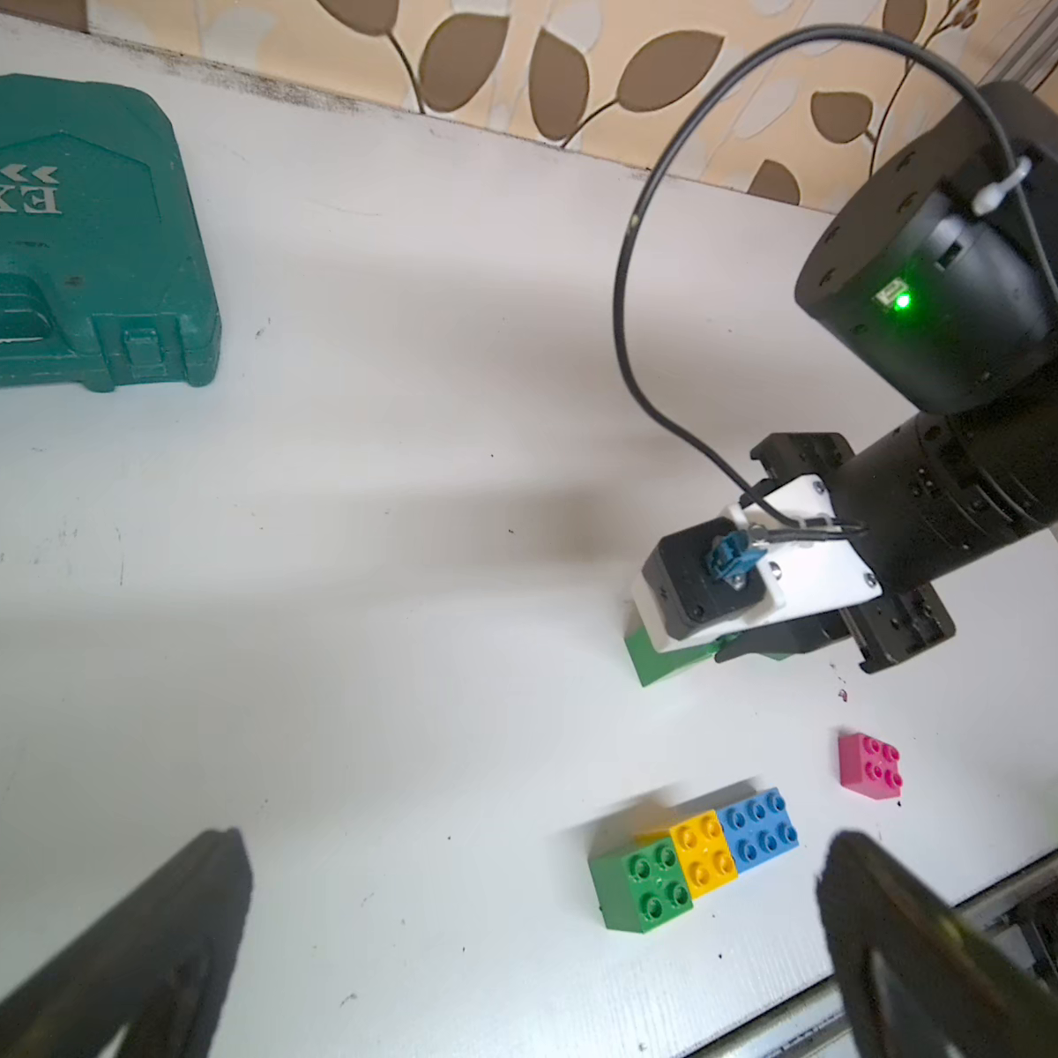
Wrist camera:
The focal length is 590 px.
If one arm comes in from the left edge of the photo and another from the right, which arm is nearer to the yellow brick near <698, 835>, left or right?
Right
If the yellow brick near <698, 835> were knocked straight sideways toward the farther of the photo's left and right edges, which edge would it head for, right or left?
Left
